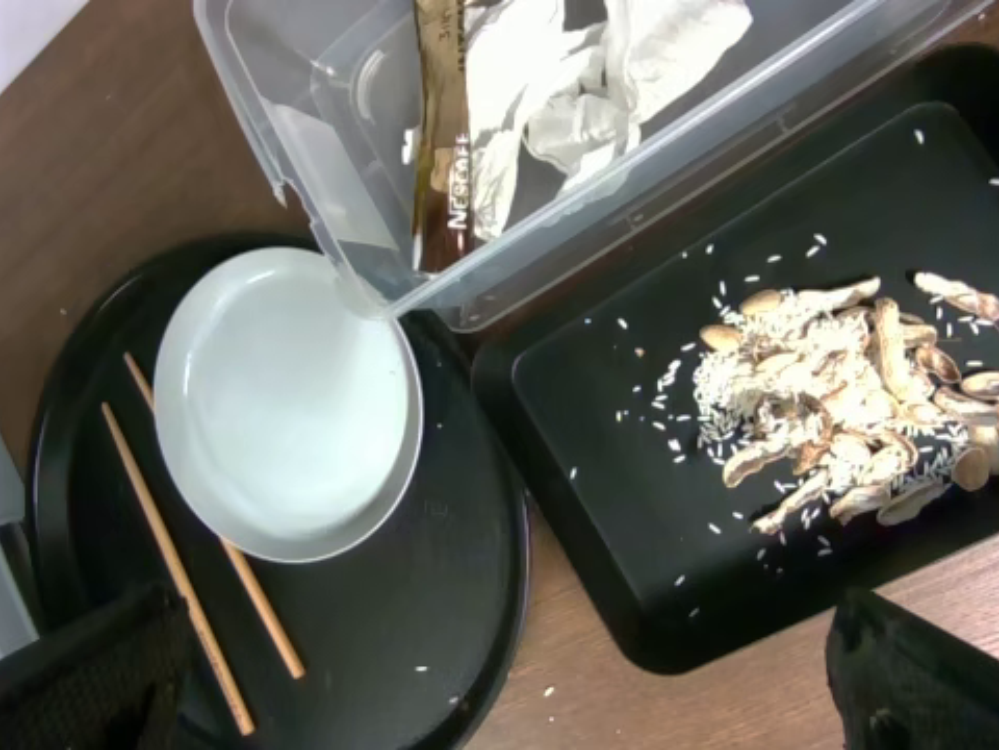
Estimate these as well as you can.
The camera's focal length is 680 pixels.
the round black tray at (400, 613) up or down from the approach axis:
down
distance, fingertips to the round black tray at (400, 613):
33.0 cm
